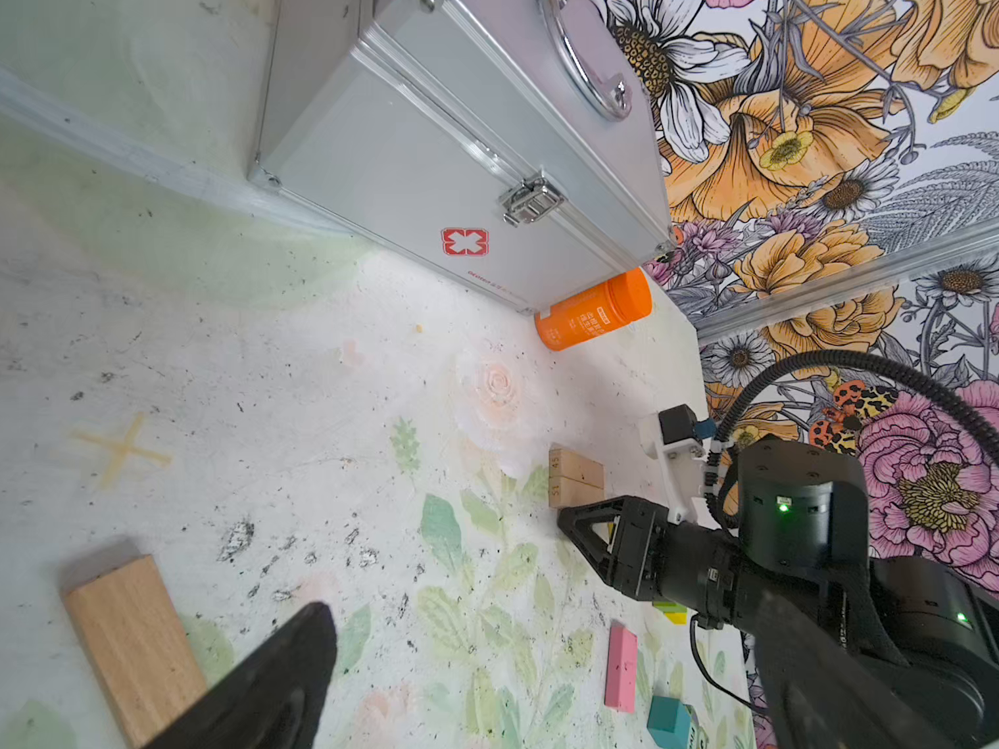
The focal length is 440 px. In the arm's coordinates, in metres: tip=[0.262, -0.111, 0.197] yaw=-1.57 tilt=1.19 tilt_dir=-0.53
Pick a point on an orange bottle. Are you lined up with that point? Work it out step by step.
Orange bottle: pixel (614, 301)
Where the gripper would land if lowered vertically: (214, 626)
Error right in the image ≈ 0.219 m
Error up in the image ≈ 0.243 m
Image right, in the arm's axes = (cos(yaw), sin(yaw)) = (cos(-1.57), sin(-1.57)) = (0.001, -1.000)
Image up, in the arm's axes = (-sin(yaw), cos(yaw)) = (1.000, 0.001)
Move = error right × image right + error up × image up = 0.219 × (0.001, -1.000) + 0.243 × (1.000, 0.001) = (0.243, -0.219) m
Target = tip + move = (0.262, -0.111) + (0.243, -0.219) = (0.505, -0.330) m
Distance to move = √(0.243² + (-0.219)²) = 0.327 m
Lined up (within 0.02 m)? 0.327 ≥ 0.02, so no
